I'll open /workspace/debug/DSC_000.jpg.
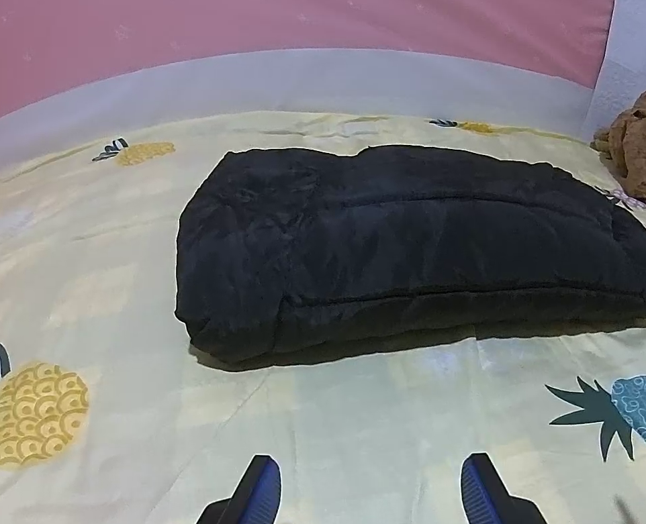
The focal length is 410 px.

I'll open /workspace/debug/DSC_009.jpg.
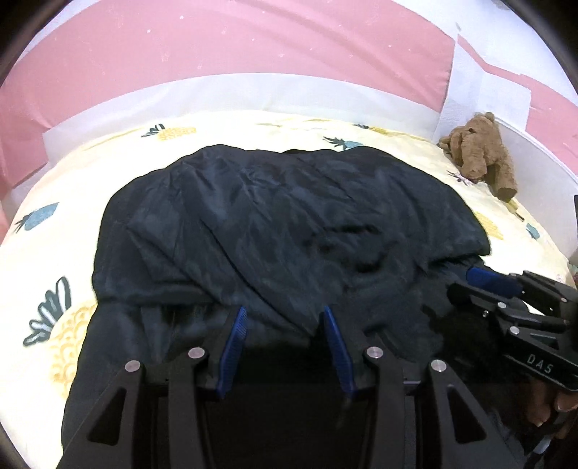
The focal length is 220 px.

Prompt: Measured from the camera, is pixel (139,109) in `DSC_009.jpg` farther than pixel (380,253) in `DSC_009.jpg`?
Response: yes

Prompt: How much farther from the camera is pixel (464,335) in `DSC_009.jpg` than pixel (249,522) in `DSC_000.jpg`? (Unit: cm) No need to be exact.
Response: 5 centimeters

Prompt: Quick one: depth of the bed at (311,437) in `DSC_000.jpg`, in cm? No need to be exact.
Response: 25 centimeters

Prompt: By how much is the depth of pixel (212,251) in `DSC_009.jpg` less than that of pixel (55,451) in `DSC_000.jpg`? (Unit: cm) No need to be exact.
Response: 7 centimeters

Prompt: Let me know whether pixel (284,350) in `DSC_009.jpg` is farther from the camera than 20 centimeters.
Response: no

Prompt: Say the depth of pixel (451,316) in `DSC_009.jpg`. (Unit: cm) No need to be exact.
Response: 15 centimeters

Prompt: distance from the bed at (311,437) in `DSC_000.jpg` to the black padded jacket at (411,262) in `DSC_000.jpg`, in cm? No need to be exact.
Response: 14 centimeters

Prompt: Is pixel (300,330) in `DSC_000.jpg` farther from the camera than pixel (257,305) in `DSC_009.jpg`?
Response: yes

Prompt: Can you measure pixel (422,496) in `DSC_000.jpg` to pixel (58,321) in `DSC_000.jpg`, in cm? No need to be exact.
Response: 36 centimeters

